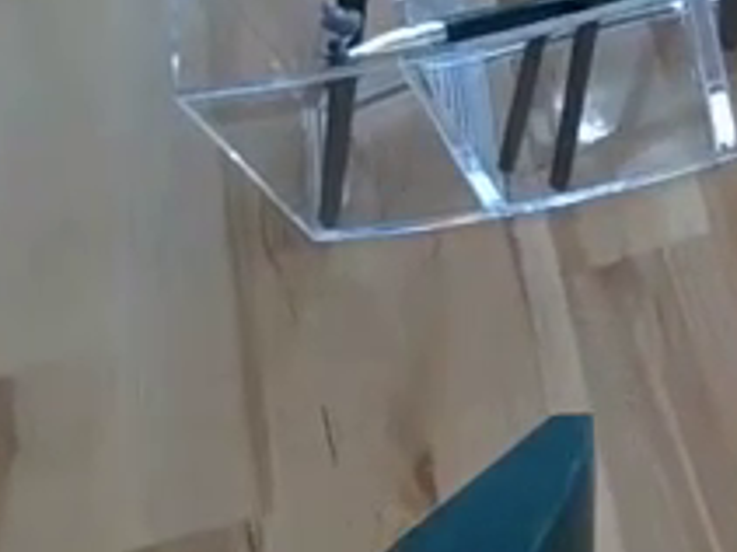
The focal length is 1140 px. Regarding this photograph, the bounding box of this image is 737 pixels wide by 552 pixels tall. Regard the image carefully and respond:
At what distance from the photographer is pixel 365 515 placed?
30.4 cm

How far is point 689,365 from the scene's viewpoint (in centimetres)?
28.7

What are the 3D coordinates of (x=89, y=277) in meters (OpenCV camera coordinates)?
(-0.081, 0.000, 0.372)

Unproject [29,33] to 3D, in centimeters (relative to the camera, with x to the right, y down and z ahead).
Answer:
(-11.2, -8.4, 42.7)

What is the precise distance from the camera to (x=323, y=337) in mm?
332

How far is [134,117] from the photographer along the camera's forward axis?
0.393 metres

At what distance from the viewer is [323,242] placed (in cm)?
34.6

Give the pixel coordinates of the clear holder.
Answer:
(550,75)

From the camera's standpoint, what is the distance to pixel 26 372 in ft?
1.199

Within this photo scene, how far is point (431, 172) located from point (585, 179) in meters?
0.047

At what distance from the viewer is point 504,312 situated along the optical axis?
31.4 cm

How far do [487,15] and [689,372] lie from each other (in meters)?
0.104

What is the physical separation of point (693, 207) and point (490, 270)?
0.060 m

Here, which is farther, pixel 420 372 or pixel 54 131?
pixel 54 131

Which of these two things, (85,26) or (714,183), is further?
(85,26)

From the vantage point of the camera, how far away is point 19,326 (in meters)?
0.373

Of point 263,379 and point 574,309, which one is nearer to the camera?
point 574,309

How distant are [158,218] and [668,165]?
0.158 meters
